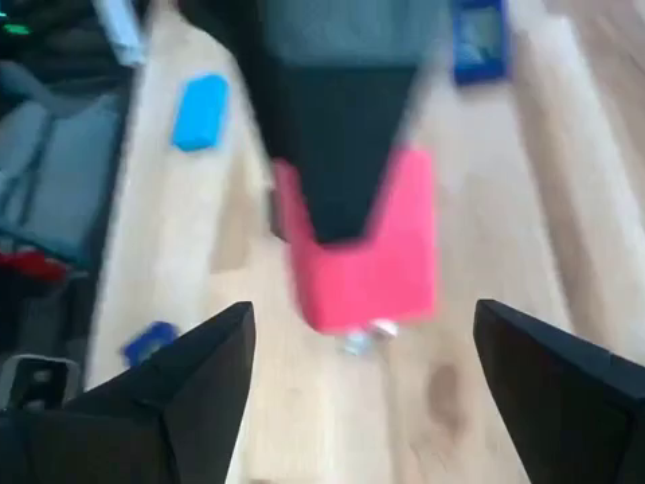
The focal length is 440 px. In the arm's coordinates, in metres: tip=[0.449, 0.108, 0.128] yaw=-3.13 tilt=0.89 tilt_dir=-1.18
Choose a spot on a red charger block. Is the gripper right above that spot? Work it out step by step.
Red charger block: pixel (364, 280)
Going straight down, the gripper lands at: (374, 316)
Gap right in the image: about 0.003 m
Gap up in the image: about 0.004 m
Image right, in the arm's axes = (cos(yaw), sin(yaw)) = (cos(-3.13), sin(-3.13)) = (-1.000, -0.012)
Image up, in the arm's axes = (-sin(yaw), cos(yaw)) = (0.012, -1.000)
Move = gap right * image right + gap up * image up = 0.003 * (-1.000, -0.012) + 0.004 * (0.012, -1.000) = (-0.003, -0.004) m
Target = tip + move = (0.449, 0.108) + (-0.003, -0.004) = (0.446, 0.104) m
Length of the move = sqrt((-0.003)^2 + (-0.004)^2) = 0.005 m
Lined up (within 0.02 m)? 0.005 < 0.02, so yes
